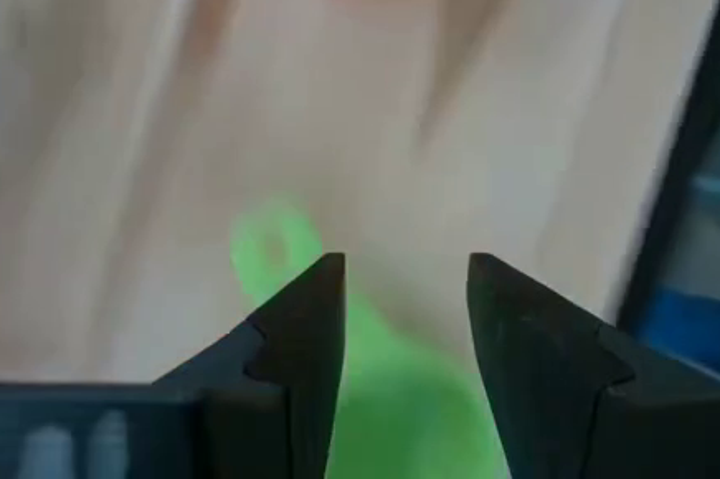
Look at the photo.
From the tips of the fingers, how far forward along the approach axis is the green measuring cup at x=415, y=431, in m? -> About 0.095 m along the axis.
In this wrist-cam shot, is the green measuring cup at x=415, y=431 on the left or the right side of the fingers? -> Right, as far as I can tell.
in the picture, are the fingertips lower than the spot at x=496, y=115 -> Yes.
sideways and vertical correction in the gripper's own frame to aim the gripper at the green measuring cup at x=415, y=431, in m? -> Move 0.012 m to the right and 0.134 m down.
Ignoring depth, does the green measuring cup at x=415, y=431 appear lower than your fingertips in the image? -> Yes.
